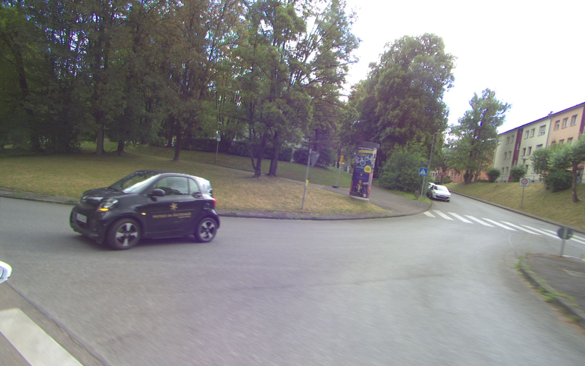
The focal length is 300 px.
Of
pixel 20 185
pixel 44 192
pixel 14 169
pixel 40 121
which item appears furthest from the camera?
pixel 40 121

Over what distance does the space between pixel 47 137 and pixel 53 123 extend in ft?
3.87

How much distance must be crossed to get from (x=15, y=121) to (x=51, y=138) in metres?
2.18

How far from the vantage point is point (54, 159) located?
21.5m

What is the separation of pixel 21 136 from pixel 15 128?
0.63 metres

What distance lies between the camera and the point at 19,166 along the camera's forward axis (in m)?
16.6

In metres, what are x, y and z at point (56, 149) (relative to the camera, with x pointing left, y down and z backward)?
(18.49, -3.13, -23.41)

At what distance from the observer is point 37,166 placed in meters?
17.0

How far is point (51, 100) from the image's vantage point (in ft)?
64.8

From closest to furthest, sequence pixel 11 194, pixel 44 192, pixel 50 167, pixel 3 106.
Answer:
pixel 11 194
pixel 44 192
pixel 50 167
pixel 3 106

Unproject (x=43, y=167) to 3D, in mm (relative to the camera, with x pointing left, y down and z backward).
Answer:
(13995, -1285, -16832)

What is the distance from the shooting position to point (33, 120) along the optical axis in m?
22.5

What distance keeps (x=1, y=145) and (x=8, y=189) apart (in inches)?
486

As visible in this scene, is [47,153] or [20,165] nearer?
[20,165]

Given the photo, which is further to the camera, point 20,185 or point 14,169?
point 14,169

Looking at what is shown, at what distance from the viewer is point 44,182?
12851 mm

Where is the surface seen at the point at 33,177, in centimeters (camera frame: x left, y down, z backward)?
(1167, -61, -1346)

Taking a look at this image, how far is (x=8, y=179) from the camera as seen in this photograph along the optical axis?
13.0m

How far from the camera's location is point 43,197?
10906 mm

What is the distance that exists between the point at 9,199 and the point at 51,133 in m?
16.1

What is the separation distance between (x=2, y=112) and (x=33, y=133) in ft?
18.2

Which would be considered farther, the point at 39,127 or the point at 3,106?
the point at 39,127

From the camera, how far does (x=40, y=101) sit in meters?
19.6
